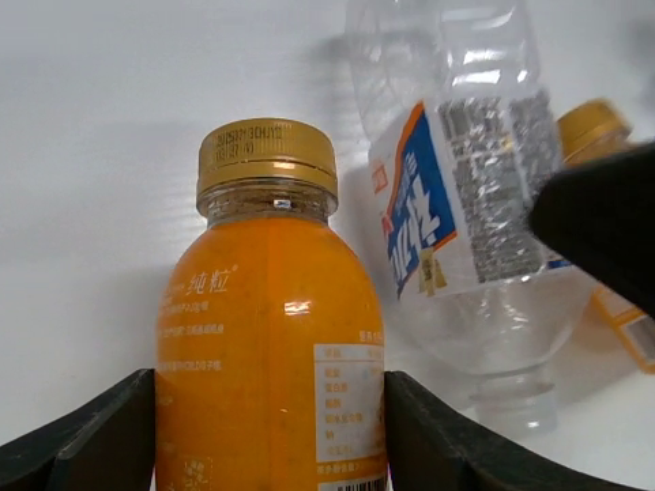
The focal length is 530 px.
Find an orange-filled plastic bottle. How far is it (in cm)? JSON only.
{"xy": [271, 478], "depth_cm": 11.2}
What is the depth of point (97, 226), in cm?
21.5
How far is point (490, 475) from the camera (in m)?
0.074
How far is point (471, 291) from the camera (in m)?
0.184
